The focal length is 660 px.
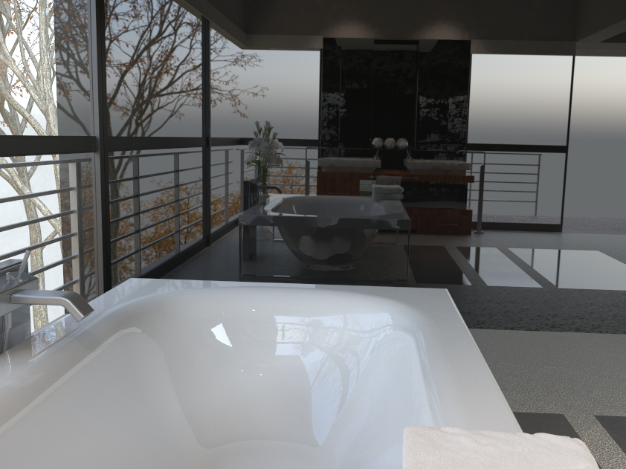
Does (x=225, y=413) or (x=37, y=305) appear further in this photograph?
(x=37, y=305)

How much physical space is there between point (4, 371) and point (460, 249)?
2714 millimetres

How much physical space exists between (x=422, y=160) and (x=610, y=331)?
1.51m

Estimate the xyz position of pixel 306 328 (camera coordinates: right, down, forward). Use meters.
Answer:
(-0.02, 0.36, 2.55)

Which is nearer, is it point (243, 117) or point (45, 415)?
point (45, 415)

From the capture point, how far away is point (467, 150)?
375 cm

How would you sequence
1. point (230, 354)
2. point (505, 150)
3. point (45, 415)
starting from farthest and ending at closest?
1. point (505, 150)
2. point (230, 354)
3. point (45, 415)

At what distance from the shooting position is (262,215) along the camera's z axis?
3.90 meters

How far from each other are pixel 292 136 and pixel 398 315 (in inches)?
68.9

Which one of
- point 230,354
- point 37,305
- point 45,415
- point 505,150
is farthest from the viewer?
point 37,305

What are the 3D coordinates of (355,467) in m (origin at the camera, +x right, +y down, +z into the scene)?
(0.13, 0.71, 2.00)

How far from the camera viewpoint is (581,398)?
286 cm

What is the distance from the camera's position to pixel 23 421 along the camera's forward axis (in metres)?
1.56

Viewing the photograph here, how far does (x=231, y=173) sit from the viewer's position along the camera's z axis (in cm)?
388

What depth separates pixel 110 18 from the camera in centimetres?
381

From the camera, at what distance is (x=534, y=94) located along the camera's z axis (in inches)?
145

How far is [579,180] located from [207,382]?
2.45 meters

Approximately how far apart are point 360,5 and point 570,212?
168cm

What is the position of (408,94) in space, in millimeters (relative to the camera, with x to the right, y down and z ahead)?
(544, -799, 3734)

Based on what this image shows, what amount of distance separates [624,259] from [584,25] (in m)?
1.35

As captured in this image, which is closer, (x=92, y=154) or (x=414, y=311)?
(x=414, y=311)

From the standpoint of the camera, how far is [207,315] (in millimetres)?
2540

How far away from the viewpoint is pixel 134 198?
3.95m
